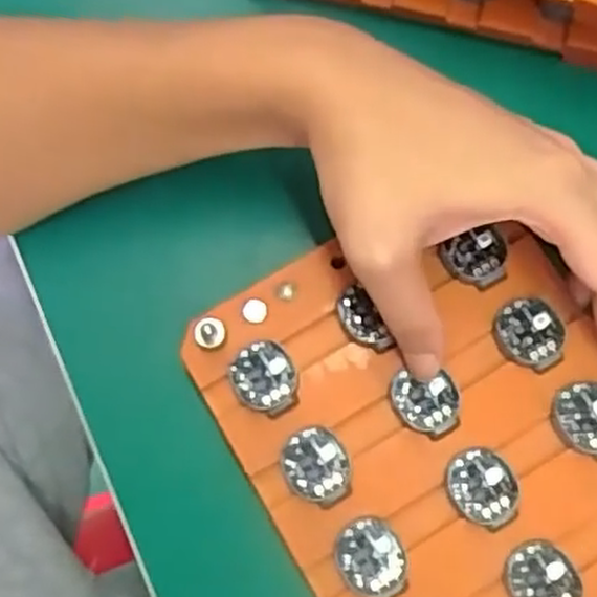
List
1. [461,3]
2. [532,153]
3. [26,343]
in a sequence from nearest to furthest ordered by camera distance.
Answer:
[532,153] < [461,3] < [26,343]

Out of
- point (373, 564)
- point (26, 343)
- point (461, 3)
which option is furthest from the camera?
point (26, 343)

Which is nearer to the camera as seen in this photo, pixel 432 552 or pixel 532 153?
pixel 532 153

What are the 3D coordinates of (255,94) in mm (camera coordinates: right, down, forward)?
(-15, -71, 277)

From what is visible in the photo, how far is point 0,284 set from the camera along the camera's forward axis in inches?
16.94

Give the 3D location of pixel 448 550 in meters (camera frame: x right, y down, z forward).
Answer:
(0.056, 0.094, 0.301)

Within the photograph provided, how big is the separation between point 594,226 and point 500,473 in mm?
100

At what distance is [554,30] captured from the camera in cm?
35.2

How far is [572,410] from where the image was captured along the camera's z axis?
0.308 m

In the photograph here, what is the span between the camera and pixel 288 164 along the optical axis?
0.358m

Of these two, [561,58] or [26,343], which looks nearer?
[561,58]

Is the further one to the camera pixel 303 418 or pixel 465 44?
pixel 465 44

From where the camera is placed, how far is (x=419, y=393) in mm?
312

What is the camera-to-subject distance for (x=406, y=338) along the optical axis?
294 mm

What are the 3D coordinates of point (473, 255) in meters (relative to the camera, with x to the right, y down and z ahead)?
(0.071, -0.018, 0.324)

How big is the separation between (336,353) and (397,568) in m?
0.084

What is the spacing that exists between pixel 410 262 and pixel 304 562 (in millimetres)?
122

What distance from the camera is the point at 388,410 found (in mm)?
315

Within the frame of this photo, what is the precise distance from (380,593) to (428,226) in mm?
136

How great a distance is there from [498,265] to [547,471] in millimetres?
82

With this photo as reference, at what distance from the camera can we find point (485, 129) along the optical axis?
10.50 inches

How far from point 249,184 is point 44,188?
9.2 centimetres

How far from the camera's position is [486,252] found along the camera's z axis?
324 mm
